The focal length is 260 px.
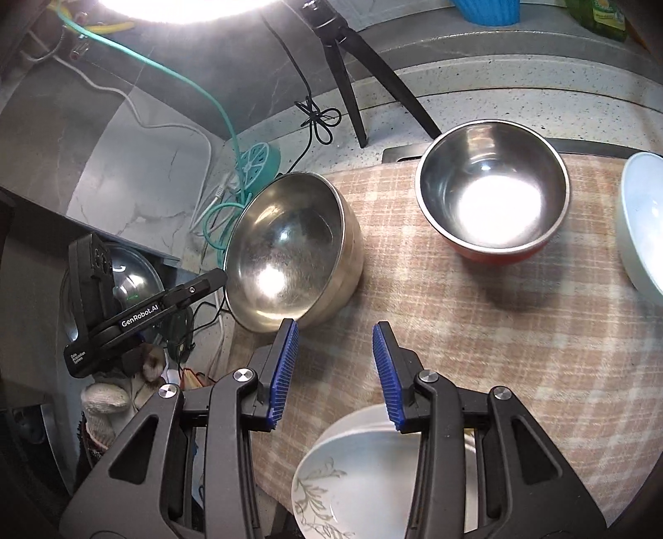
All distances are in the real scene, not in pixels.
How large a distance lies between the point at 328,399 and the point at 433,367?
0.104 m

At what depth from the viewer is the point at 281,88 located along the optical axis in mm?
344

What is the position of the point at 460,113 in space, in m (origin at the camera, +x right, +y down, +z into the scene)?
(0.161, -0.187, 0.252)

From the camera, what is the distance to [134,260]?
493mm

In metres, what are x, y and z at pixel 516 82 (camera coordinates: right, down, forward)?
(0.235, -0.230, 0.199)

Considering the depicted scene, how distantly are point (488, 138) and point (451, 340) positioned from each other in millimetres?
157

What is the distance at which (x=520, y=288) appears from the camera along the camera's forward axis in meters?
0.151

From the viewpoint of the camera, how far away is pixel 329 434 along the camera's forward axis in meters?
0.175

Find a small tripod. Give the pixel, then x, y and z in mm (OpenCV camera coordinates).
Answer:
(343,81), at (11, -194, 225)

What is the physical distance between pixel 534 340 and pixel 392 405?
0.447 ft

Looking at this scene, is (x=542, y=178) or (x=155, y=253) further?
(x=155, y=253)

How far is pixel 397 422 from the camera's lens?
0.217 ft

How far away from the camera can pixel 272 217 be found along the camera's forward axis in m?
0.249

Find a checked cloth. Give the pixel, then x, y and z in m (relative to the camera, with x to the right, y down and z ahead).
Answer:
[476, 315], at (0.107, 0.040, 0.166)

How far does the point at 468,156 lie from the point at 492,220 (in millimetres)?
53

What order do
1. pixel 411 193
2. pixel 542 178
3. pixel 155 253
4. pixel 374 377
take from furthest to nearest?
pixel 155 253 → pixel 411 193 → pixel 374 377 → pixel 542 178

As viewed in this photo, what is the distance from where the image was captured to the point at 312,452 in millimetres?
153

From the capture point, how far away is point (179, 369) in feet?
1.392

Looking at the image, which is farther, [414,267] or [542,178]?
[414,267]
